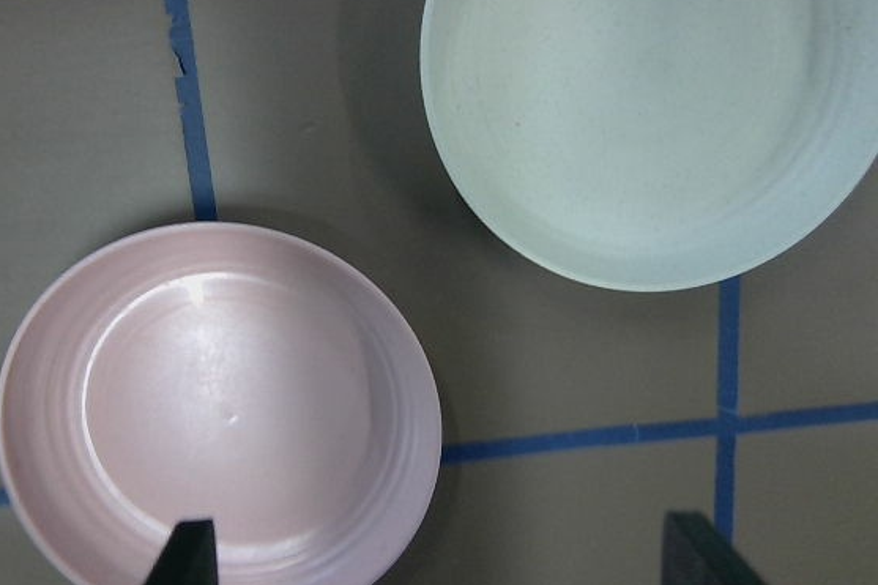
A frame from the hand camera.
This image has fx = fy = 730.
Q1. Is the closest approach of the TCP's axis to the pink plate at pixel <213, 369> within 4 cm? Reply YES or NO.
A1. NO

